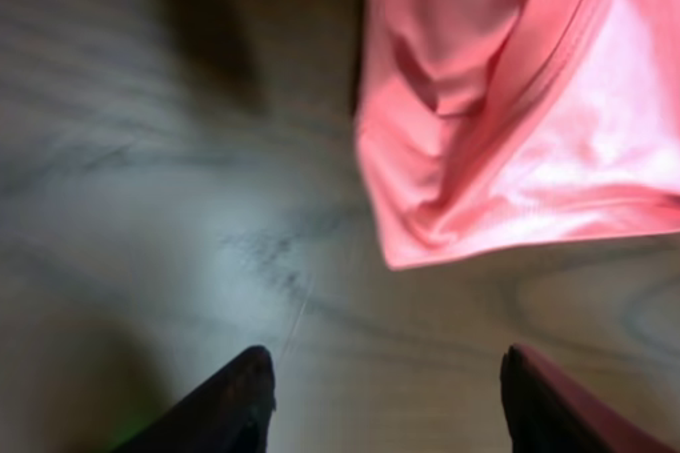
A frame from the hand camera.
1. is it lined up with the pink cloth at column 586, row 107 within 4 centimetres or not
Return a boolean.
False
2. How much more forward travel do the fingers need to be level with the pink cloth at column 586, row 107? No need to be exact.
10 centimetres.
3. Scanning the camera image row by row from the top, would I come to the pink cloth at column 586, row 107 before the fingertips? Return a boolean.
True.
